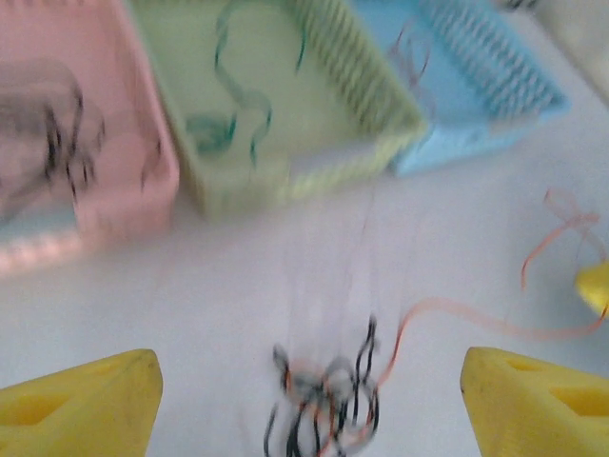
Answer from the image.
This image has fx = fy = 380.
> Suppose the robot wants the blue basket @ (476, 143) to leave its view as fast as possible. Should it rotate the camera right or left?
[1] right [2] left
[2] left
> When the blue basket @ (476, 143) is dragged toward the photo's centre, which side of it leads, left or right?
[1] left [2] right
[1] left
